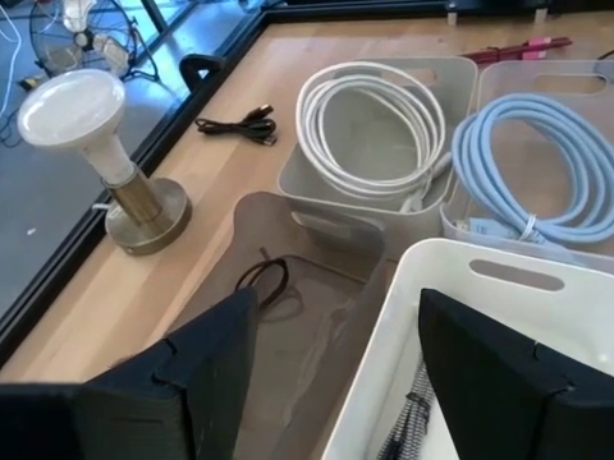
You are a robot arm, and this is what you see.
In a list sorted by decreasing x-coordinate, would an object exactly at the image centre come after or before the white bin at (585, 314)?
Answer:
after
If I crop the image to keep only what lies left of the gripper, will the lamp still be in the crop?
Answer:
yes
Scanning the gripper right-to-left across the camera view, does it line up with the lamp after or before crossing where it is now?
Answer:
after
If I push the white bin at (585, 314) from its left side, will it move away from the centre or toward the centre of the photo?
Answer:
away from the centre
